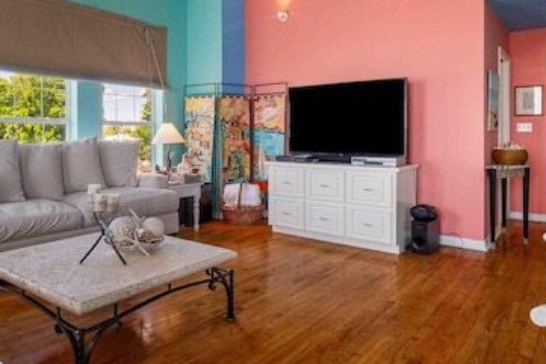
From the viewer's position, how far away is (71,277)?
73.4 inches

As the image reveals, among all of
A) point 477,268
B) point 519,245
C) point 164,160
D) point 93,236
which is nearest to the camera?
point 93,236

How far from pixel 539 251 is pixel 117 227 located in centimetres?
371

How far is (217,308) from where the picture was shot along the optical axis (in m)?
2.60

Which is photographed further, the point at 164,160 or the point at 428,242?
the point at 164,160

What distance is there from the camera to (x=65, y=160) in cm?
377

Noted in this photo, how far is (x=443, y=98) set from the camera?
4136 mm

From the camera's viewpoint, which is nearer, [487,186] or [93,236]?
[93,236]

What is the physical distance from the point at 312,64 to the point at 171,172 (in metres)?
2.05

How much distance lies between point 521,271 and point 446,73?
5.85ft

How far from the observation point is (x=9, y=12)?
3.50 metres

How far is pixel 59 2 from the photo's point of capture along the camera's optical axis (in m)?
3.87

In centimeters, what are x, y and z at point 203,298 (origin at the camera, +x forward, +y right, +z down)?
(276, -46, 73)

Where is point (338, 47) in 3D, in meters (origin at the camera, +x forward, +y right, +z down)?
(4.64, 0.70, -1.50)

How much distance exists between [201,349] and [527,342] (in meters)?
1.63

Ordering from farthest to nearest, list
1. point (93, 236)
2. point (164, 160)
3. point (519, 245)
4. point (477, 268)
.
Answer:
point (164, 160)
point (519, 245)
point (477, 268)
point (93, 236)

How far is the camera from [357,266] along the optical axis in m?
3.57

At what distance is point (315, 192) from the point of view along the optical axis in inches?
169

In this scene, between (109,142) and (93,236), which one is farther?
(109,142)

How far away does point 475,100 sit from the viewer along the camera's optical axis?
3.98 m

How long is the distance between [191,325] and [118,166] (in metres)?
2.26

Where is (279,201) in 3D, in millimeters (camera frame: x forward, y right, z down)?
(4522, 40, 186)

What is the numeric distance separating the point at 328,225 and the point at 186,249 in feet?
7.03
